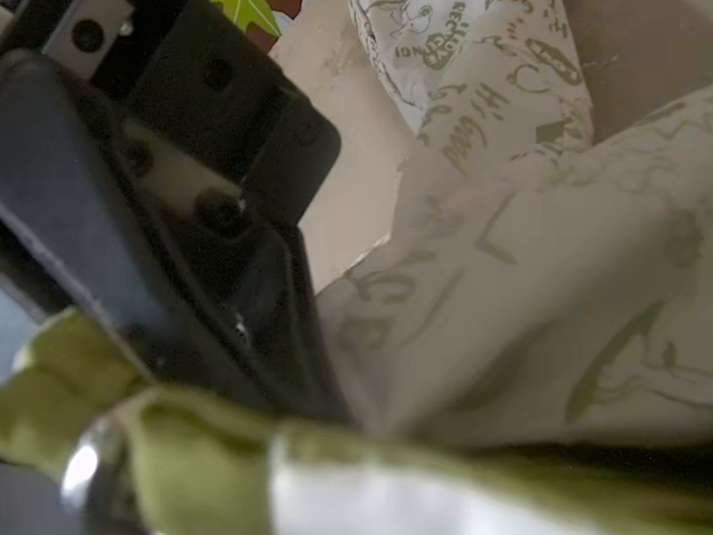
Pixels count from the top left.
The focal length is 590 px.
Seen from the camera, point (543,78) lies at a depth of 29.7 centimetres.
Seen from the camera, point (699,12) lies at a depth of 29.1 centimetres.
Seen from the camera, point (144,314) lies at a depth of 7.7 centimetres.
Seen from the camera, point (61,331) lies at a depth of 6.8 centimetres.
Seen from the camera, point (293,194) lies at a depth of 14.1 centimetres.
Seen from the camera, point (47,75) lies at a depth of 9.3 centimetres.
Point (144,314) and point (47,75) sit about 4.4 centimetres from each other.
